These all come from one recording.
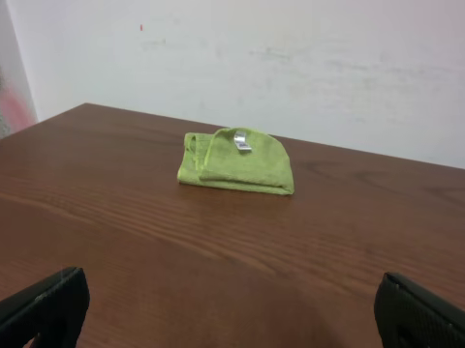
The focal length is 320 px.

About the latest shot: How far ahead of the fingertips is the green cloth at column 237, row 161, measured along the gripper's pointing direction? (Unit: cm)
35.9
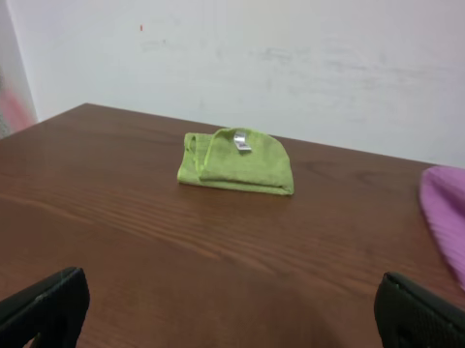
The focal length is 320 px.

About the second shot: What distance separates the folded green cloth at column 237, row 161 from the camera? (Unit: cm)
47.0
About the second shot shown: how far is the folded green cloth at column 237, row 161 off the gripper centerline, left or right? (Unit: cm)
right by 1.0
